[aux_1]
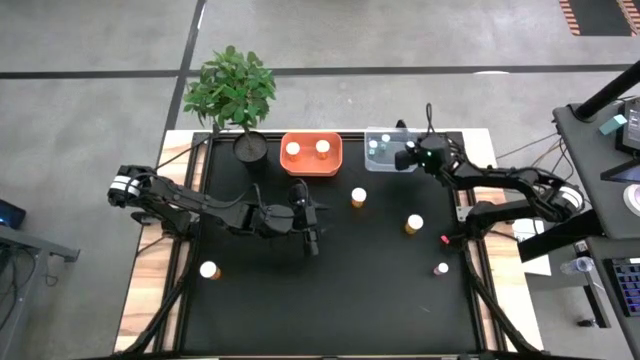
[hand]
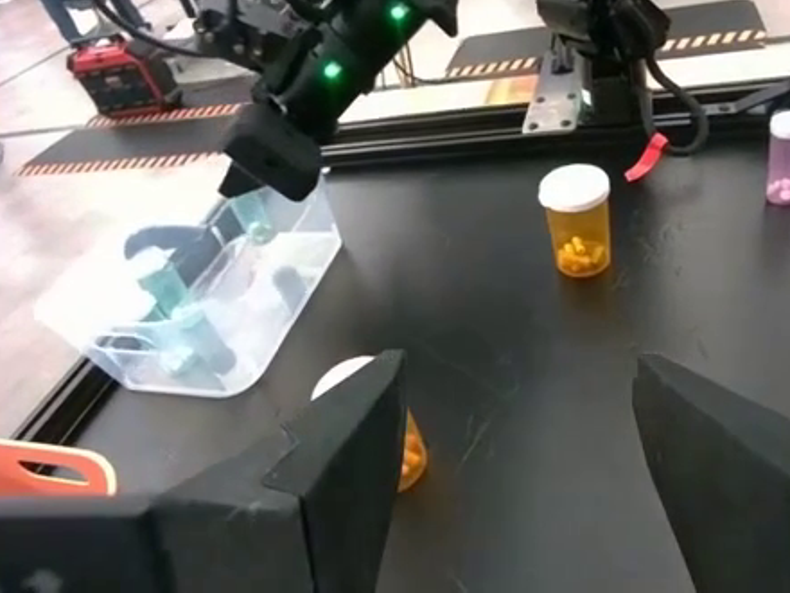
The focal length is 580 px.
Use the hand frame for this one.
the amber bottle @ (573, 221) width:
4 cm.
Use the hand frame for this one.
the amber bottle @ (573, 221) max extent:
8 cm.
